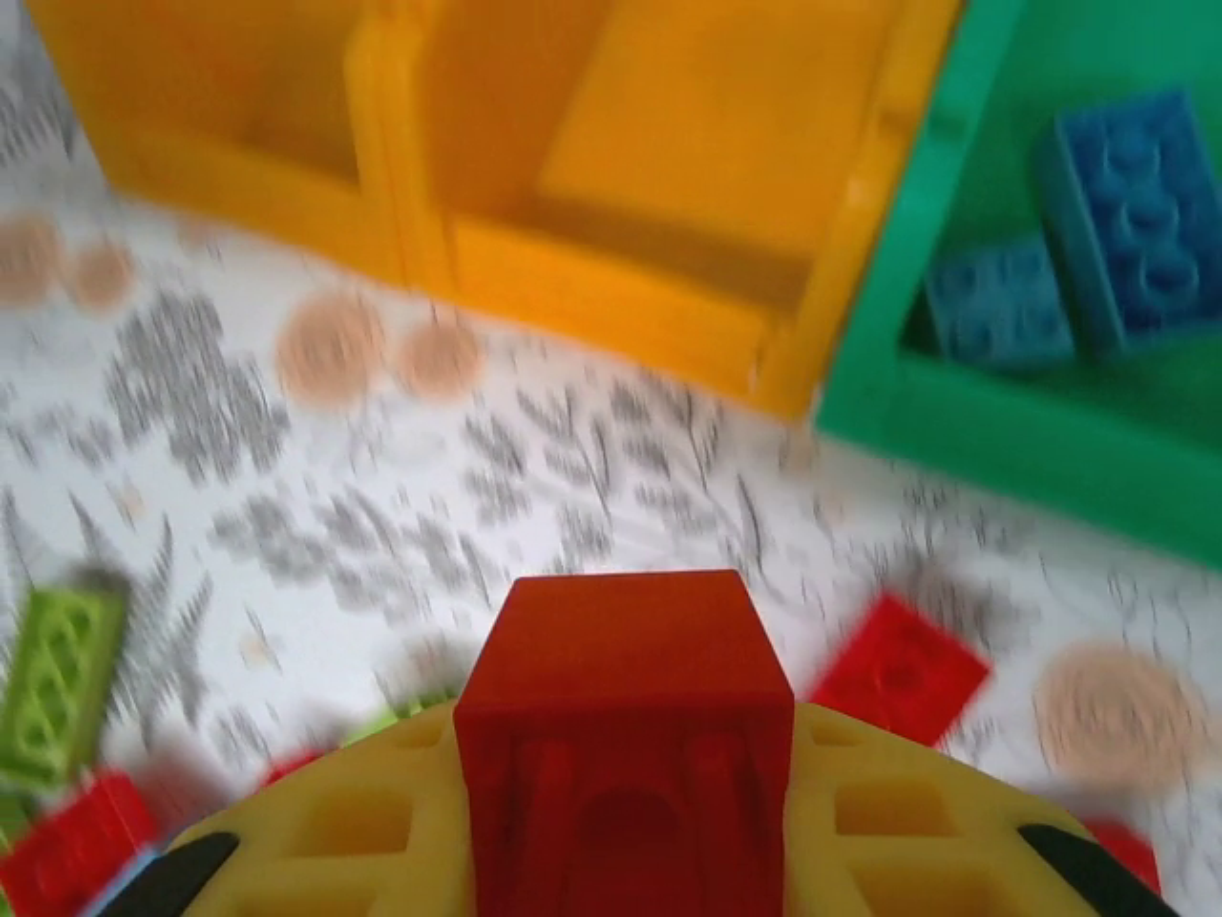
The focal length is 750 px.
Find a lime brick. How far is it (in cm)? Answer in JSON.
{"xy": [58, 677], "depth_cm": 24.9}
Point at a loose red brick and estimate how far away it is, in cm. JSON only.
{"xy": [898, 669], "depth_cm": 18.6}
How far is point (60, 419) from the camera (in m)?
0.278
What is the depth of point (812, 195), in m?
0.226
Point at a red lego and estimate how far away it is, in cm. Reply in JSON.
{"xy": [621, 736], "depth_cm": 7.3}
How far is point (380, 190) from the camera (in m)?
0.199
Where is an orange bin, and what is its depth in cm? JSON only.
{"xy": [611, 297], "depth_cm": 19.5}
